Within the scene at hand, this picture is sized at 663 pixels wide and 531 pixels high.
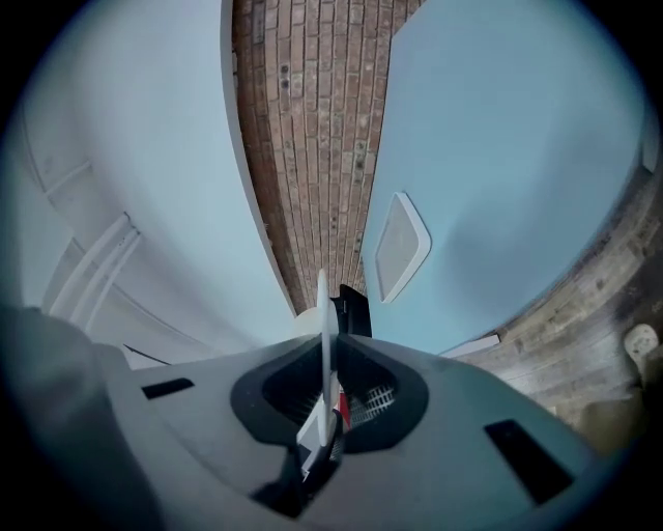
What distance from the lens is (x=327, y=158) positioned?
0.728 m

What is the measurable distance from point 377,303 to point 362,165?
2.319 feet

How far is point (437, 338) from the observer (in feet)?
0.856

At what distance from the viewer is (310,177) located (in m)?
0.808

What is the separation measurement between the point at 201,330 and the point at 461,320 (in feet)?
10.652

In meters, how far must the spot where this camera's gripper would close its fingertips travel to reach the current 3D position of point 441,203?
0.322

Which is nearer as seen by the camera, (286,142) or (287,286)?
(286,142)

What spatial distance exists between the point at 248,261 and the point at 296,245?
1.342ft

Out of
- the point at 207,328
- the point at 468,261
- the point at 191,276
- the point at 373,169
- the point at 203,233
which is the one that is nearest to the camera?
the point at 468,261

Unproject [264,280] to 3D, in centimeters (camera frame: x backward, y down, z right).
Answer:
(-132.3, 17.5, -61.6)

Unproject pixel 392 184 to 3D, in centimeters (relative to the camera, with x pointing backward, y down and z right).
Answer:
(-54.1, -29.1, 22.0)

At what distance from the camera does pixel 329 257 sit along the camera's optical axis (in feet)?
4.204

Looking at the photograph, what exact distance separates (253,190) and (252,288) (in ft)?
3.274

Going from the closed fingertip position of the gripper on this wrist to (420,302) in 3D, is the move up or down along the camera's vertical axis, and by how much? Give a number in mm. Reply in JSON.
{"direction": "down", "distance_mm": 47}

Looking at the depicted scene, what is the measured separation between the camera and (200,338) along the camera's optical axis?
200.8 centimetres

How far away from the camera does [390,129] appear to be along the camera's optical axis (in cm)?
50.9

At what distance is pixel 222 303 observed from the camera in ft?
5.762

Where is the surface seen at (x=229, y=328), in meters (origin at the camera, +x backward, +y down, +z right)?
(-2.609, 1.324, -2.050)

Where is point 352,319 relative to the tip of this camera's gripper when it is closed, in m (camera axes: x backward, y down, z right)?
(-0.880, 0.334, 0.130)

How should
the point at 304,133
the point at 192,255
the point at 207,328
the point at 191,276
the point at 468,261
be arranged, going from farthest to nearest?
the point at 207,328
the point at 191,276
the point at 192,255
the point at 304,133
the point at 468,261

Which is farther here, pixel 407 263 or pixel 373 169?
pixel 373 169

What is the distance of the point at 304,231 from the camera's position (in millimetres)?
1092

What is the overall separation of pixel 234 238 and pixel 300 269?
0.628 m

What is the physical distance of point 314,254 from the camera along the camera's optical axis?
4.133 ft

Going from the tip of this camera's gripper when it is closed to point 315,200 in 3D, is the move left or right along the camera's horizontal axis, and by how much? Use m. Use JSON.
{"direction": "left", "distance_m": 0.105}

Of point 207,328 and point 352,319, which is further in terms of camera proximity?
point 207,328

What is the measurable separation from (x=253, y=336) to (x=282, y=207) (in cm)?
300.8
